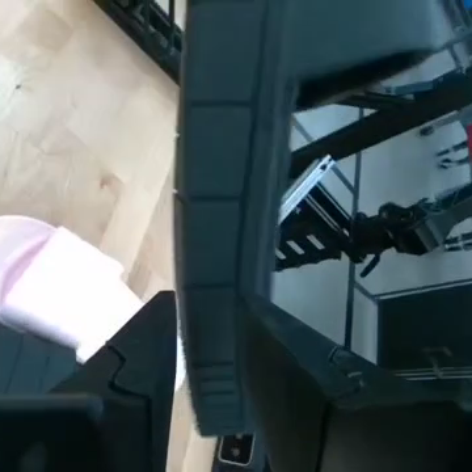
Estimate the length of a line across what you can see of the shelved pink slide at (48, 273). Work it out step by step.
Actual size ≈ 9.5 cm
Edge pixels: (20, 331), (70, 231)
Size in pixels = √((70 − 20)² + (331 − 231)²) = 112 px
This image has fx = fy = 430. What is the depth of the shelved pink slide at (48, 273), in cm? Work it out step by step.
Depth = focal length × actual size / size in pixels = 430 × 9.5 / 112 = 36.5 cm
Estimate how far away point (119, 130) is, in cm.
51.1
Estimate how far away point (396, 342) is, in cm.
238.9
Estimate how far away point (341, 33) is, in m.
0.10
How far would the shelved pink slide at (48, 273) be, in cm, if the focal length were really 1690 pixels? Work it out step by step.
Depth = focal length × actual size / size in pixels = 1690 × 9.5 / 112 = 143.3 cm
